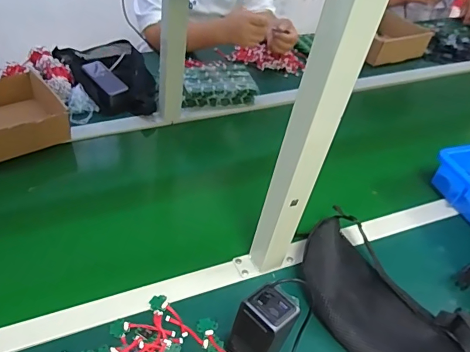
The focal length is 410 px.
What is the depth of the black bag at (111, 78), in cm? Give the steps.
Edge pixels: (53, 50), (156, 110)
Actual size ≈ 28.8 cm
Apparent size = √((156 - 53)² + (110 - 50)²) = 119 px
Depth = focal length × actual size / apparent size = 410 × 28.8 / 119 = 99.2 cm
